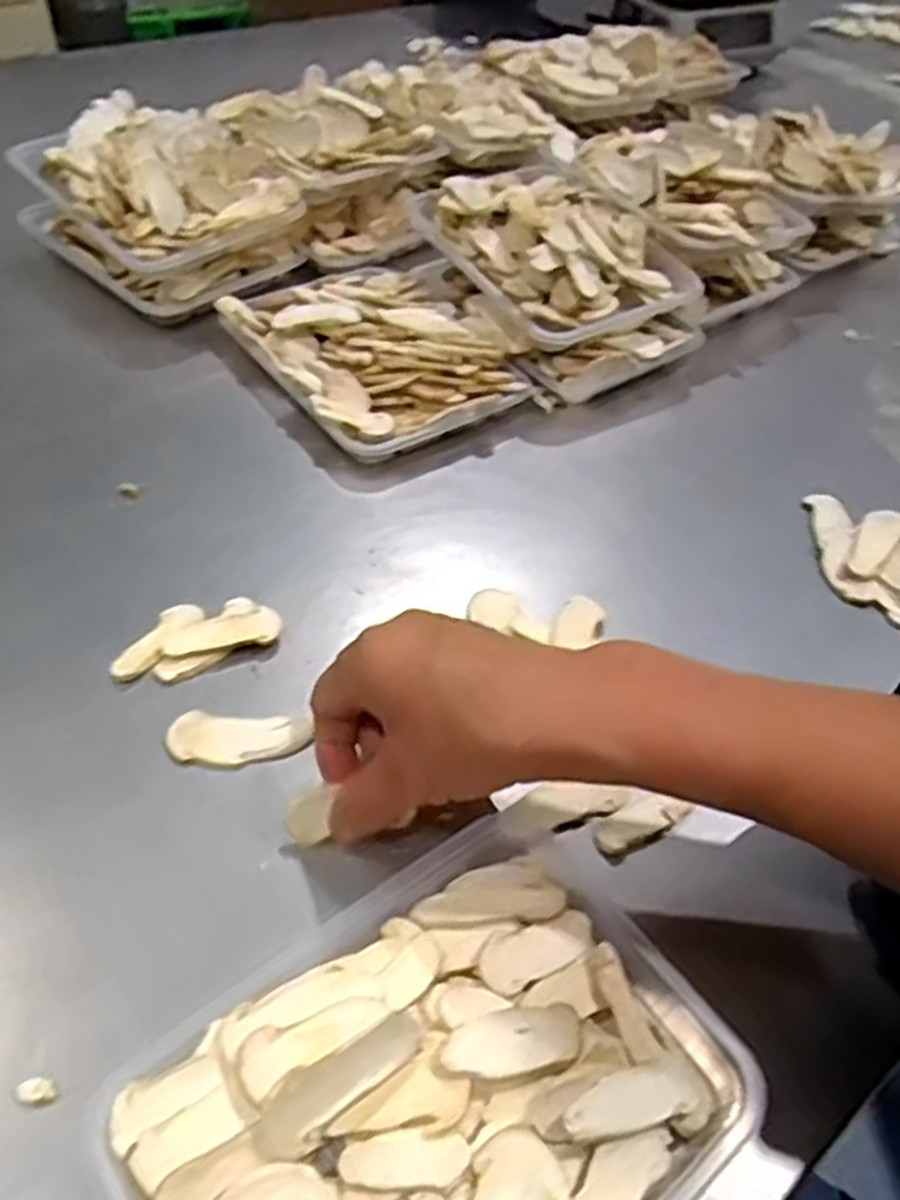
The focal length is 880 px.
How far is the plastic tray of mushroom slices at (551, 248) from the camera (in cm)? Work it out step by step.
Opposite edges: (410, 201), (701, 298)
Real size ≈ 20.6 cm
Size in the image = √((701 − 410)² + (298 − 201)²) = 307 px
Distance from the camera = focal length × real size / size in the image = 880 × 20.6 / 307 = 59.0 cm
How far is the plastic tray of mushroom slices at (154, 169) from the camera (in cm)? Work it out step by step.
Opposite edges: (7, 157), (304, 212)
Real size ≈ 20.6 cm
Size in the image = √((304 − 7)² + (212 − 157)²) = 302 px
Distance from the camera = focal length × real size / size in the image = 880 × 20.6 / 302 = 60.0 cm
